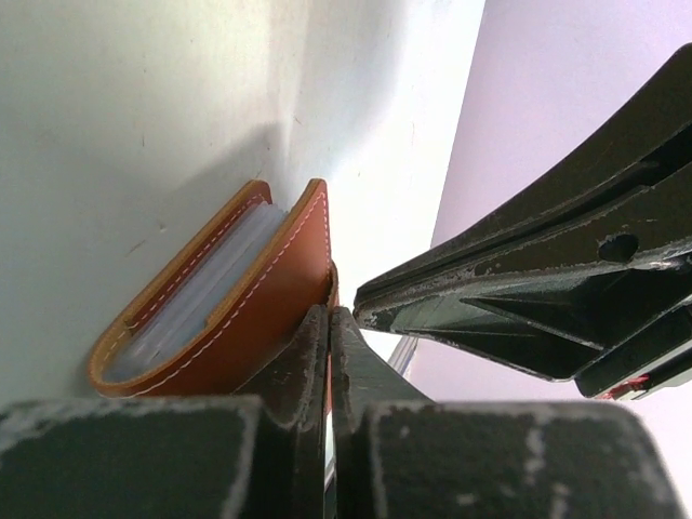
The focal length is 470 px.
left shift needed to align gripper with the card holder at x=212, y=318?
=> Yes
